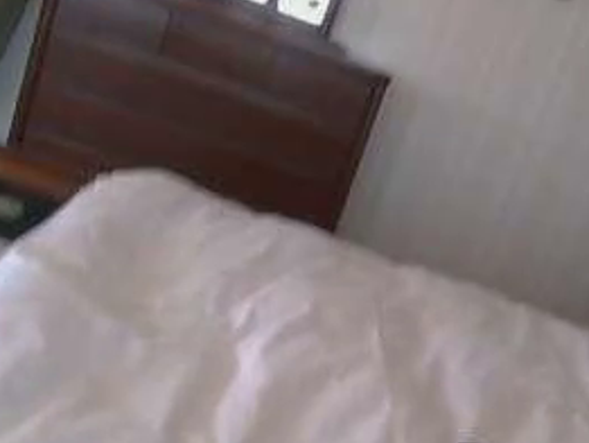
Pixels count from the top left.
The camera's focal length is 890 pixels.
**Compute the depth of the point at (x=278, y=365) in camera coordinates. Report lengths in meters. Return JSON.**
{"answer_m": 1.052}

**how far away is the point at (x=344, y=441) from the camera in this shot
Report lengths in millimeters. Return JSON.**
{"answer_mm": 917}

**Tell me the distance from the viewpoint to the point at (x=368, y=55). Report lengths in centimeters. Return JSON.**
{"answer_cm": 359.2}

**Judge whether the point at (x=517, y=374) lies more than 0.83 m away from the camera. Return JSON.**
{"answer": true}

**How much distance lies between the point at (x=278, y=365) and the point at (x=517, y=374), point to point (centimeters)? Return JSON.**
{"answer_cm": 42.8}

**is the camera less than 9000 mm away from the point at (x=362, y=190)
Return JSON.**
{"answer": true}

